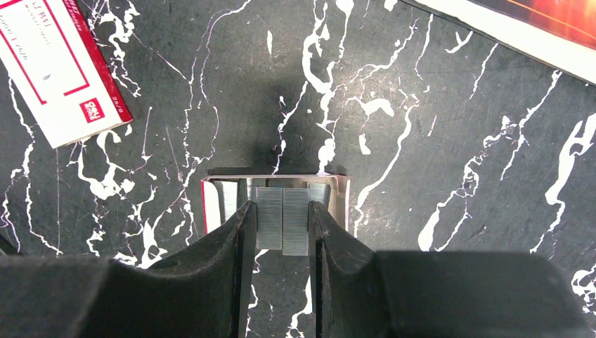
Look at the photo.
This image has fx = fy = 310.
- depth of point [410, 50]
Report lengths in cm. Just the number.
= 14.7
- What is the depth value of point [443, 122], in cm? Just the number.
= 15.6
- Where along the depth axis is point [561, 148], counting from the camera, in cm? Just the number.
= 15.9
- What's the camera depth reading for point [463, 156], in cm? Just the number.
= 16.1
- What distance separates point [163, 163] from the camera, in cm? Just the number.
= 16.2
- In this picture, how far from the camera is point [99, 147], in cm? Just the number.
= 16.0
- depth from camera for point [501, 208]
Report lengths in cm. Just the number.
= 16.9
